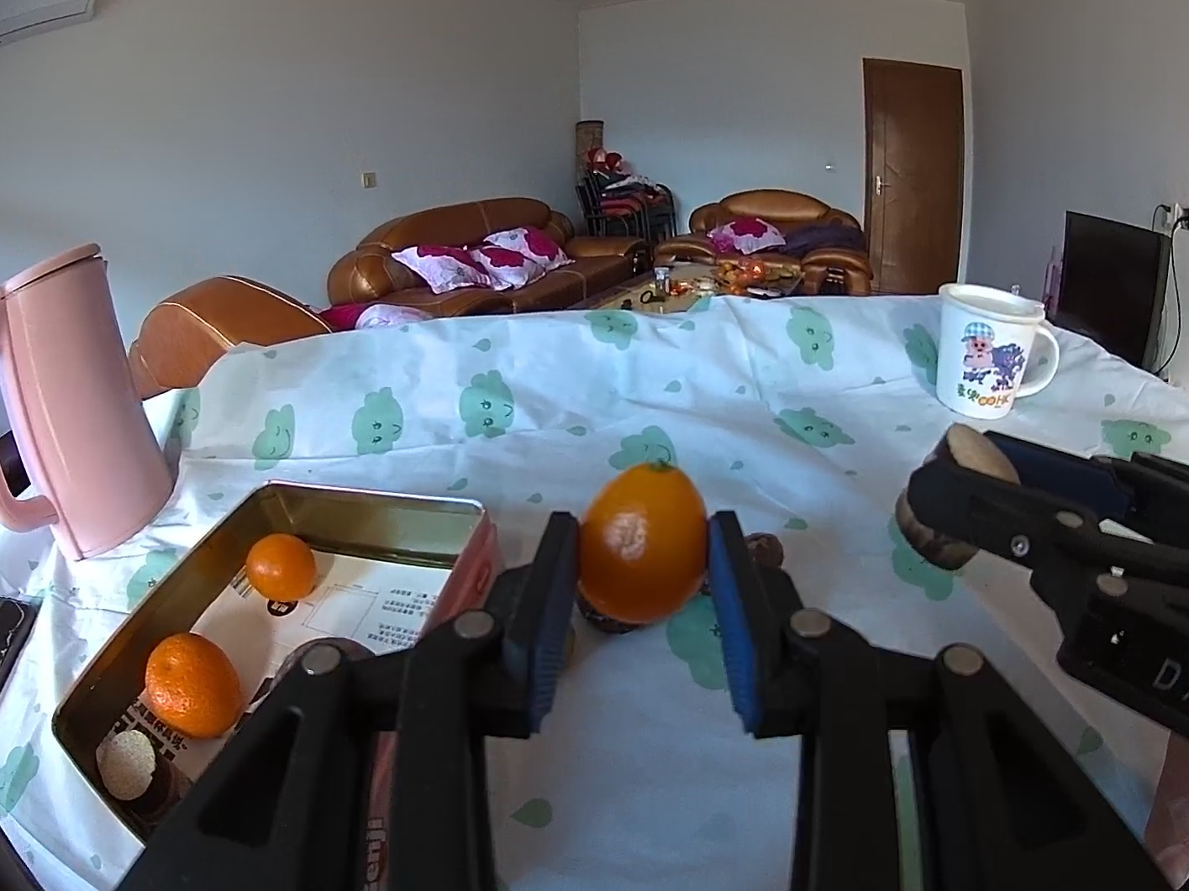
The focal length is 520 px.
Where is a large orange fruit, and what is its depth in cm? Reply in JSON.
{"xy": [645, 529], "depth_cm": 11.3}
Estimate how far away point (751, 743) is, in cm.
15.1
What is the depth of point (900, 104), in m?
3.414
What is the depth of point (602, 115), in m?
4.333
